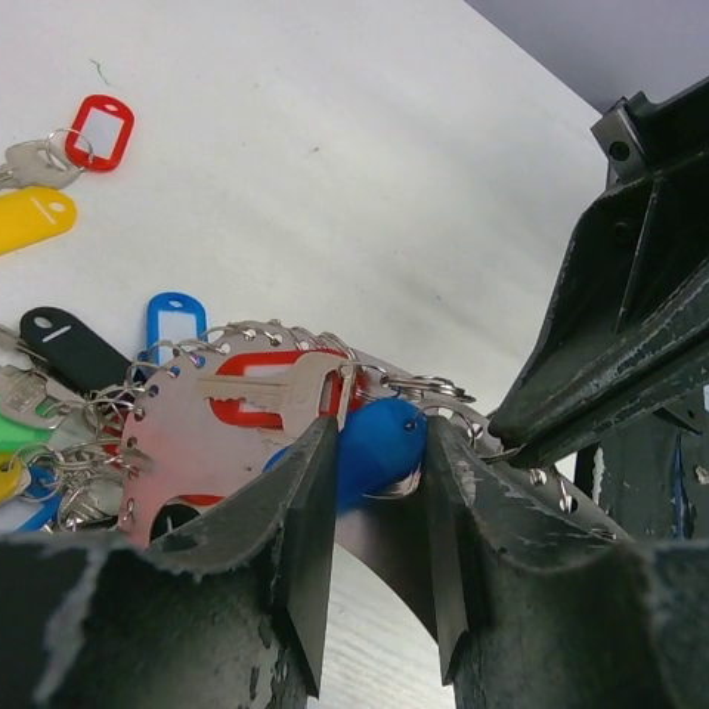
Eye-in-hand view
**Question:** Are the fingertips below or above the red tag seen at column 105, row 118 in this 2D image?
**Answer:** below

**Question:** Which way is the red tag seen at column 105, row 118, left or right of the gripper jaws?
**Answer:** left

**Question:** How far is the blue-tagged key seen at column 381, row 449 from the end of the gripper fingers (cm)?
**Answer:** about 1.4 centimeters

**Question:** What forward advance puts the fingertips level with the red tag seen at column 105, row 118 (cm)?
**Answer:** about 16.8 centimeters

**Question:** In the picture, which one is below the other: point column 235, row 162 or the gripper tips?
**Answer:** the gripper tips

